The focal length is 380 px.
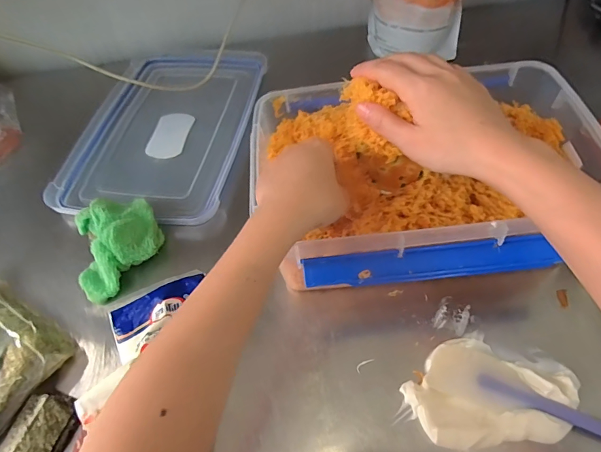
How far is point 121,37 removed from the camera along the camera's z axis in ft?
2.528

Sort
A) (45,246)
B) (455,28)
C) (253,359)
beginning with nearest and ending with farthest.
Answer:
(253,359) < (45,246) < (455,28)

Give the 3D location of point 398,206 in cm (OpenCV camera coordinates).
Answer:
(9.6, -1.8, 37.3)

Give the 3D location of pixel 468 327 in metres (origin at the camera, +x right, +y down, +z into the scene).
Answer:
(0.180, 0.108, 0.394)

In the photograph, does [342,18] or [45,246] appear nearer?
[45,246]

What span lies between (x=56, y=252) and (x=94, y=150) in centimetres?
17.7

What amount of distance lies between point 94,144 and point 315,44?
1.564ft

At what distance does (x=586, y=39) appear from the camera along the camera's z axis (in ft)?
2.446

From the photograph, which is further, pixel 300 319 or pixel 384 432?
pixel 300 319

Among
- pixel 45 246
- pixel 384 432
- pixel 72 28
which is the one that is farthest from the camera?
pixel 72 28

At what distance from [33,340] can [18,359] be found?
0.87 inches

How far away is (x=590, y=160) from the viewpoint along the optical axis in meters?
0.401

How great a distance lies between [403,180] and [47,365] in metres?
0.417

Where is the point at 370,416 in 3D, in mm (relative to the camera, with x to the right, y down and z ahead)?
(68, 183, 354)

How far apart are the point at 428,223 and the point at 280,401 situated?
227 mm

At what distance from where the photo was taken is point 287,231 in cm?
27.8

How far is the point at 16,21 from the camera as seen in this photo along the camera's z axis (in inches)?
26.58

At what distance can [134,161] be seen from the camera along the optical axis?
0.595 meters

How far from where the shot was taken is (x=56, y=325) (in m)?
0.442

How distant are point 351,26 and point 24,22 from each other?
22.93 inches

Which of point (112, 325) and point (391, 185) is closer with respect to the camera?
point (391, 185)

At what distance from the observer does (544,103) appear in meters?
0.475

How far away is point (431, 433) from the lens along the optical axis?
332 mm
